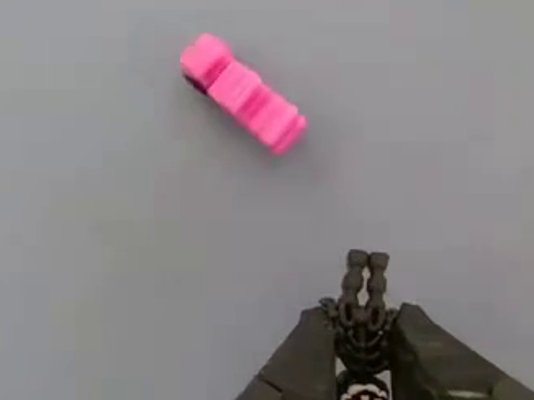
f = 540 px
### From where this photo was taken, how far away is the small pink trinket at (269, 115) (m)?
0.124 m

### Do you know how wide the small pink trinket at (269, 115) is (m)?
0.011 m

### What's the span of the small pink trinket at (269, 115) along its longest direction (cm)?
3.5 cm

